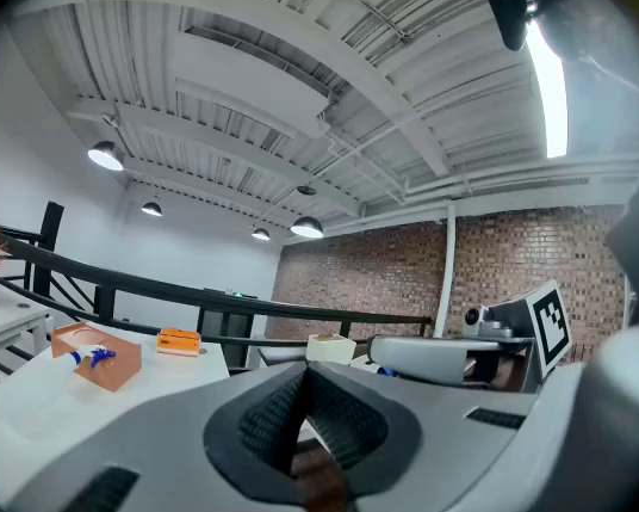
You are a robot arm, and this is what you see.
what is distance of the spot at column 216, row 166 to the camera
Answer: Maybe 3.51 m.
how far away is the spot at column 342, row 177 from the camera in this shot
Answer: Roughly 3.43 m from the viewpoint.
Report the point-to-point distance between the spot at column 302, row 149 and the spot at column 240, row 308.
Answer: That's roughly 2.86 m.
whether the spot at column 473, row 263 is farther from the viewer than the spot at column 240, row 308
Answer: Yes
Please verify whether the lens is less than 1.1 m from the spot at column 302, row 149.
Answer: No
